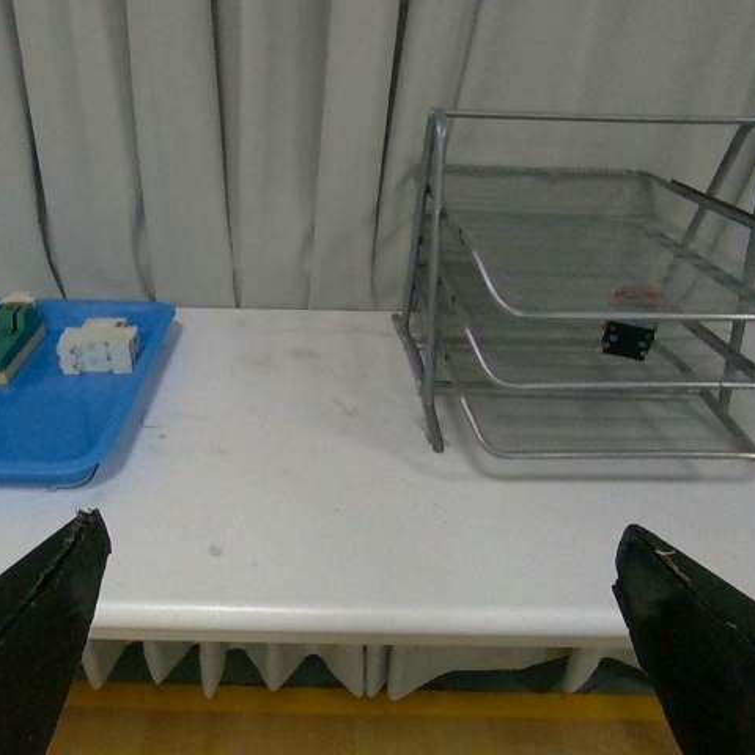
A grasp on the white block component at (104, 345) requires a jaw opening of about 83 millimetres.
